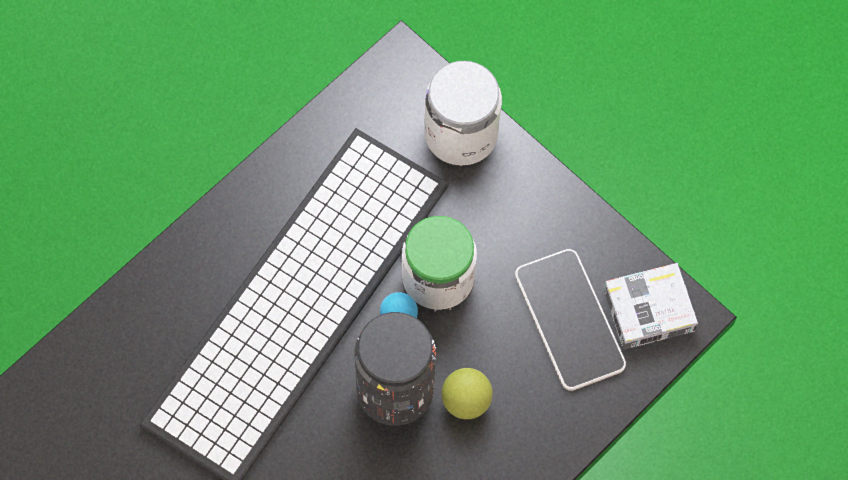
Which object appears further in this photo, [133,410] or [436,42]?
[436,42]

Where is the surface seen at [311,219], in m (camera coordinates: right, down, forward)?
(-0.130, -0.024, 2.387)

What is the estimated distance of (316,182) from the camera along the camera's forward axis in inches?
94.83

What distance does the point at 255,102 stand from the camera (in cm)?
332.4

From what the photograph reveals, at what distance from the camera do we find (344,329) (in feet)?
7.679

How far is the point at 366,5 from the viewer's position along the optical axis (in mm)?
3393

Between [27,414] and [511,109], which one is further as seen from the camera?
[511,109]

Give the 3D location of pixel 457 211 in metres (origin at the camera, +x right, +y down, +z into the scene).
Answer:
(0.039, -0.033, 2.411)

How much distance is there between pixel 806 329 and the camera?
3.189m

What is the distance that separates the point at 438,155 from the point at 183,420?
432 mm

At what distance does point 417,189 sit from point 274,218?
0.556 ft

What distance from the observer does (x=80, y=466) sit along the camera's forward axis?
229.0 cm

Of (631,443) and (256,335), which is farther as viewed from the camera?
(631,443)

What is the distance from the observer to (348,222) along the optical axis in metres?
2.386

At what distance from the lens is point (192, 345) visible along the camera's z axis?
234.5 cm

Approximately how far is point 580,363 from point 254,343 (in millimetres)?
367

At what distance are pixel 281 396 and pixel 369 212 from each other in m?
0.243
